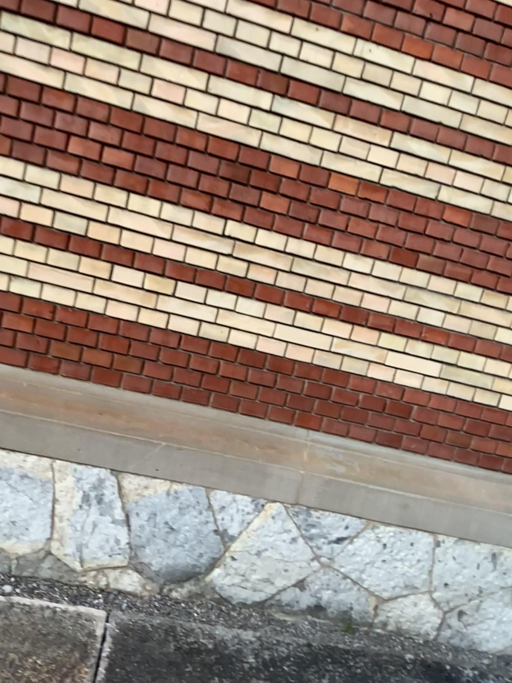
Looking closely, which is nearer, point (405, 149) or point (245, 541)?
point (405, 149)

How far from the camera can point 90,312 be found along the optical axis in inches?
88.9

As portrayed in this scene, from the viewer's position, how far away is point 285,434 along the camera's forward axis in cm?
242

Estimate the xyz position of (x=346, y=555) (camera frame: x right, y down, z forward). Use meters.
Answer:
(0.40, 0.97, 2.47)

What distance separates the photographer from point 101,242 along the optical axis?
2.20 m

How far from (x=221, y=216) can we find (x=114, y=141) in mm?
488

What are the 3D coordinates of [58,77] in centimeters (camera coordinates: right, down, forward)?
(-73, -95, 207)

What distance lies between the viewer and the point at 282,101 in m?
2.17

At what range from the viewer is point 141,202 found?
2.19m

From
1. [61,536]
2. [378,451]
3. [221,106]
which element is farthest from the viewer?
[378,451]

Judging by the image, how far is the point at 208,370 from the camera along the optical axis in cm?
236

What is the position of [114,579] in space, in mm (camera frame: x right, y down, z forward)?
(-593, 1033, 2371)

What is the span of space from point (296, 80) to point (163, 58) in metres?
0.51

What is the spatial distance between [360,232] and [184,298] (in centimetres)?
77

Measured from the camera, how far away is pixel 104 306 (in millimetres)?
2258

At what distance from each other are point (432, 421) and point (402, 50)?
154 centimetres

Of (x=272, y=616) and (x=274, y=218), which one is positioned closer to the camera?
(x=274, y=218)

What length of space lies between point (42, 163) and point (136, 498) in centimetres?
138

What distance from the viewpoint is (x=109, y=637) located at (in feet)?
6.88

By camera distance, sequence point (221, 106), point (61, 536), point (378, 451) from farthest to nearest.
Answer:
point (378, 451)
point (61, 536)
point (221, 106)

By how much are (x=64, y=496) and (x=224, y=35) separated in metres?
1.90

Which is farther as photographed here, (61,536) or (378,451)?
(378,451)

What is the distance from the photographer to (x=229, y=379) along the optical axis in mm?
2375
